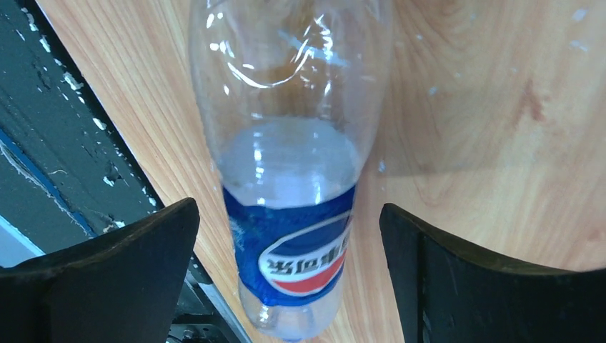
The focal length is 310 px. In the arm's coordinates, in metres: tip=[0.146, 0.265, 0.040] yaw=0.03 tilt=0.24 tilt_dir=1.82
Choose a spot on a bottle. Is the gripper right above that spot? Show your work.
Bottle: pixel (286, 179)
Spot straight below the gripper: (287, 206)
Gap right in the image ~ 0.002 m
Gap up in the image ~ 0.030 m
Image right, in the arm's axes = (cos(yaw), sin(yaw)) = (cos(0.03), sin(0.03)) = (1.000, 0.030)
Image up, in the arm's axes = (-sin(yaw), cos(yaw)) = (-0.030, 1.000)
Move = gap right * image right + gap up * image up = 0.002 * (1.000, 0.030) + 0.030 * (-0.030, 1.000) = (0.001, 0.030) m
Target = tip + move = (0.146, 0.265) + (0.001, 0.030) = (0.147, 0.295) m
Length of the move = sqrt(0.001**2 + 0.030**2) = 0.030 m
Lined up (within 0.02 m)? 0.030 >= 0.02, so no
